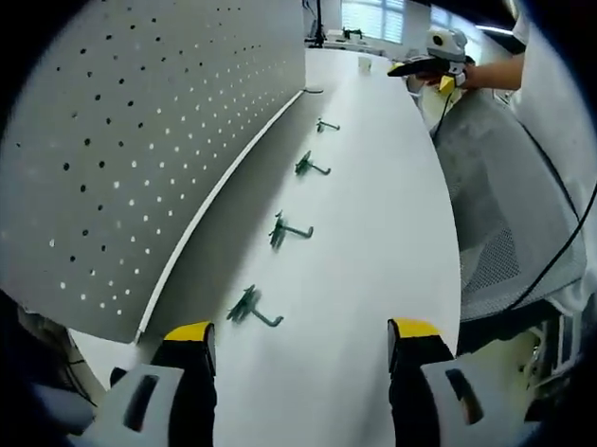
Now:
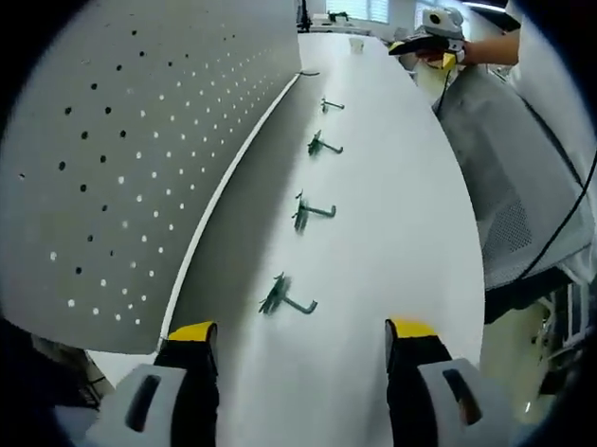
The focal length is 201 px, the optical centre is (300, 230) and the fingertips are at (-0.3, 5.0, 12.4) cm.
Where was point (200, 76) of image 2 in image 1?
[198, 91]
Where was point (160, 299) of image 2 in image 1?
[142, 295]
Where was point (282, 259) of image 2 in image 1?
[256, 271]
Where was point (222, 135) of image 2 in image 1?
[215, 149]
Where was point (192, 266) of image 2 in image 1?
[175, 270]
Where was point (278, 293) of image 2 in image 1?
[247, 304]
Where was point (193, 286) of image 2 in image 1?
[174, 288]
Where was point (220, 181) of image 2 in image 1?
[209, 193]
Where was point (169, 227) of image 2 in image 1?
[156, 231]
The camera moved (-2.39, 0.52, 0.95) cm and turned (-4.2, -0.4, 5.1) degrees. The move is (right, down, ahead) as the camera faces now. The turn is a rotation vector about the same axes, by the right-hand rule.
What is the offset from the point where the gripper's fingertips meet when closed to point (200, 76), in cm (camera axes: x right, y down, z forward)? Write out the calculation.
Match in image 1: (198, 91)
Lens distortion: too large to triangulate
Depth ≈ 14.8 cm
Right of the camera ≈ -10.8 cm
Down from the camera ≈ -16.6 cm
From the fingertips = (right, down, depth) - fingertips = (-10.8, -16.6, 14.8) - (-0.3, 5.0, 12.4) = (-10.5, -21.6, 2.4) cm
Is that point where the fingertips would close? no
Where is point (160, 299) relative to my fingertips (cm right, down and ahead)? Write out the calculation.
Match in image 1: (142, 295)
Lens distortion: too large to triangulate
Depth ≈ 16.3 cm
Right of the camera ≈ -14.6 cm
Down from the camera ≈ 7.3 cm
From the fingertips = (right, down, depth) - fingertips = (-14.6, 7.3, 16.3) - (-0.3, 5.0, 12.4) = (-14.3, 2.3, 3.9) cm
Is that point where the fingertips would close? no
